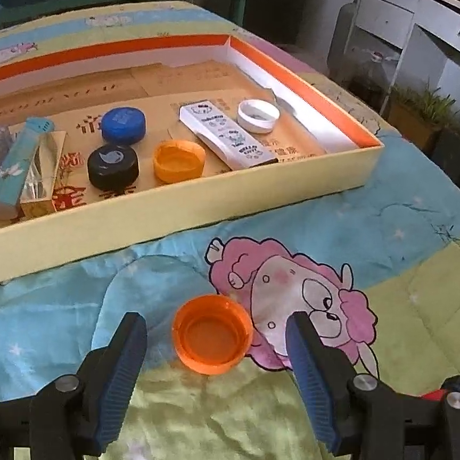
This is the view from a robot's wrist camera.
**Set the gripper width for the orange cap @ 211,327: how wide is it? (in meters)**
Roughly 0.030 m.

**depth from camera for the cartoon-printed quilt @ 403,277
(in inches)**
About 6.2 in from the camera.

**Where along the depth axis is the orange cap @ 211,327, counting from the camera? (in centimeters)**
12.8 cm or so.

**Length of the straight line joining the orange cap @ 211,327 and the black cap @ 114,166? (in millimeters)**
Just about 100 mm.

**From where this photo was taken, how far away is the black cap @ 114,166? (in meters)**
Roughly 0.169 m.

